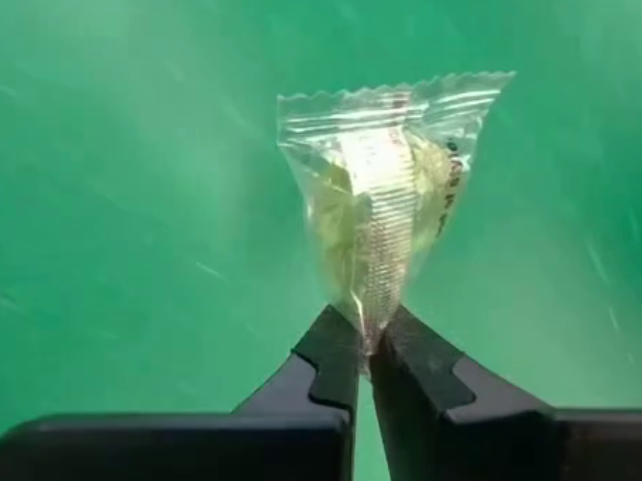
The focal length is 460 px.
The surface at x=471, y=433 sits 0.049 m from the camera.
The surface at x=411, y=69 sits 0.191 m from the camera.
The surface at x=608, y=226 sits 0.196 m from the camera.
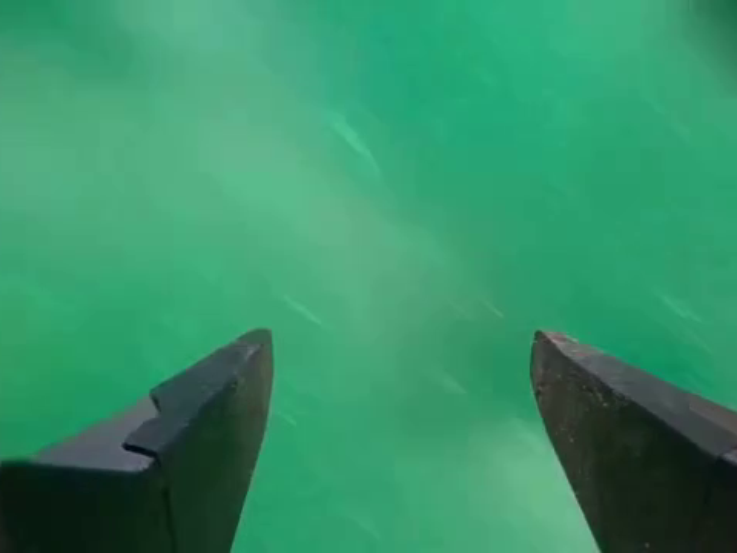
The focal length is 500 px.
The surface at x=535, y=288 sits 0.178 m from the camera.
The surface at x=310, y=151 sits 0.223 m from the camera.
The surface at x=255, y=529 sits 0.212 m from the camera.
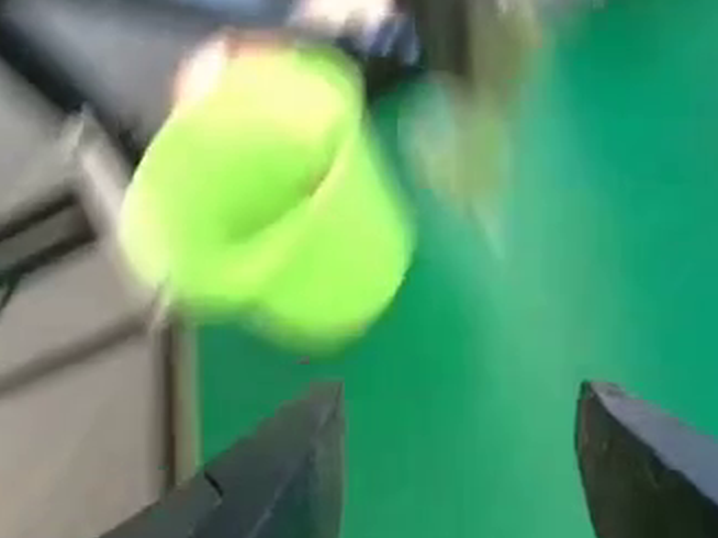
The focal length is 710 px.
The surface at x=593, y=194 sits 0.417 m from the camera.
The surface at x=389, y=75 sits 0.541 m from the camera.
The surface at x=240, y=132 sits 0.456 m from the camera.
